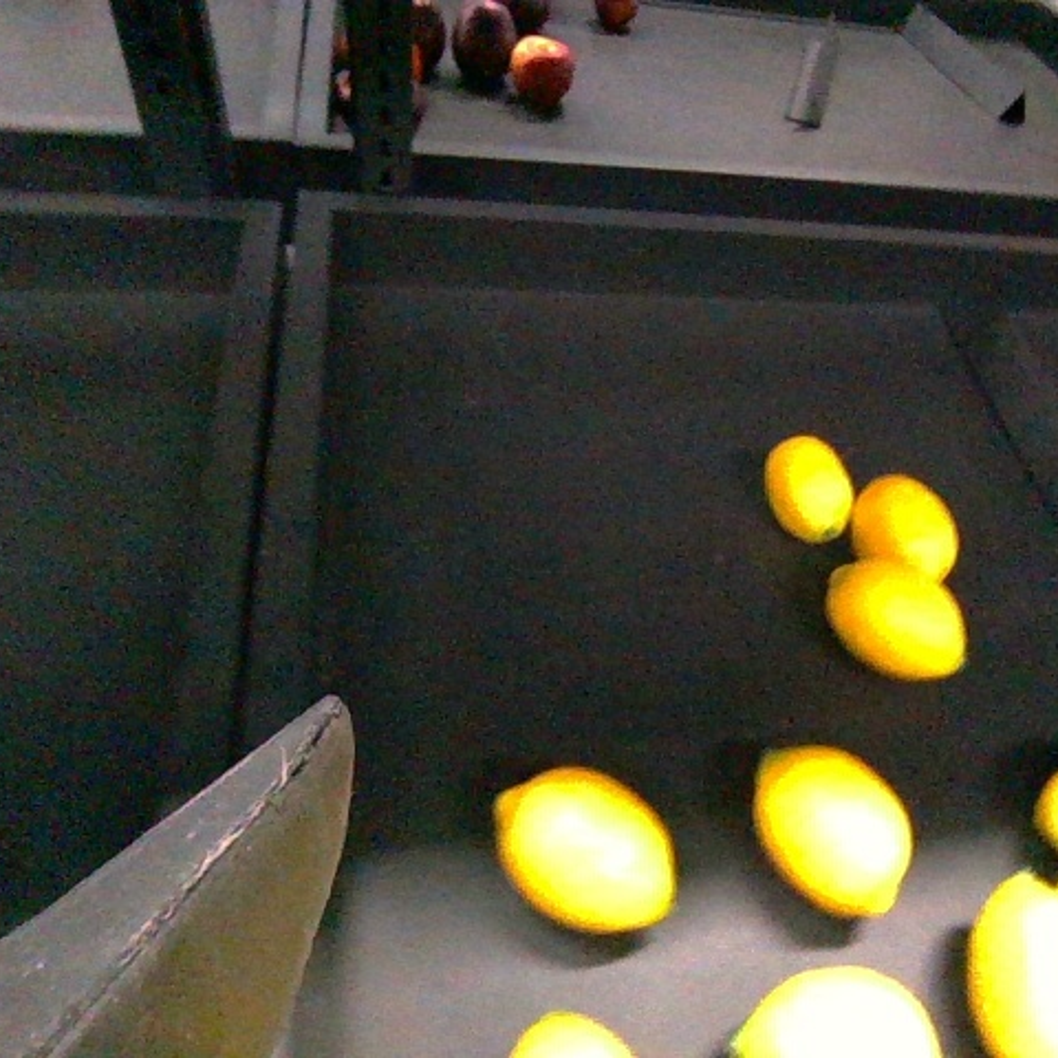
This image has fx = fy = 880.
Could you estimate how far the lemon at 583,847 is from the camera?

391 millimeters

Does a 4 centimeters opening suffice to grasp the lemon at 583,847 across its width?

no

